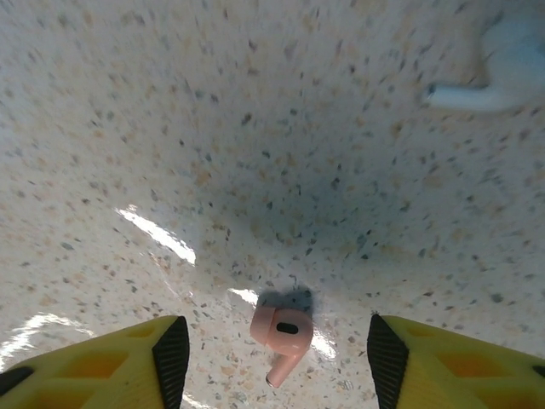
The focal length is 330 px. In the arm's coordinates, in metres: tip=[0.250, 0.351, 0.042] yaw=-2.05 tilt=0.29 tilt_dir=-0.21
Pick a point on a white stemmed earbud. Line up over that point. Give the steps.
White stemmed earbud: pixel (502, 72)
Going straight down, the gripper lands at: (283, 291)
Offset right in the picture ≈ 0.061 m
Offset up in the picture ≈ 0.070 m
Picture right, in the arm's axes = (cos(yaw), sin(yaw)) = (cos(-2.05), sin(-2.05)) = (-0.461, -0.887)
Picture up, in the arm's axes = (-sin(yaw), cos(yaw)) = (0.887, -0.461)
Move = offset right × picture right + offset up × picture up = 0.061 × (-0.461, -0.887) + 0.070 × (0.887, -0.461) = (0.034, -0.086) m
Goal = tip + move = (0.250, 0.351) + (0.034, -0.086) = (0.284, 0.265) m
Length of the move = √(0.034² + (-0.086)²) = 0.092 m
Lined up before the move (within 0.02 m)? 0.092 ≥ 0.02, so no
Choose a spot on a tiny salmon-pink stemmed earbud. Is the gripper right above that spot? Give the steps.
Tiny salmon-pink stemmed earbud: pixel (279, 334)
Going straight down, the gripper lands at: (283, 291)
Offset right in the picture ≈ 0.000 m
Offset up in the picture ≈ -0.010 m
Picture right, in the arm's axes = (cos(yaw), sin(yaw)) = (cos(-2.05), sin(-2.05)) = (-0.461, -0.887)
Picture up, in the arm's axes = (-sin(yaw), cos(yaw)) = (0.887, -0.461)
Move = offset right × picture right + offset up × picture up = 0.000 × (-0.461, -0.887) + (-0.010) × (0.887, -0.461) = (-0.009, 0.005) m
Goal = tip + move = (0.250, 0.351) + (-0.009, 0.005) = (0.241, 0.356) m
Length of the move = √((-0.009)² + 0.005²) = 0.010 m
Lined up (within 0.02 m)? 0.010 < 0.02, so yes
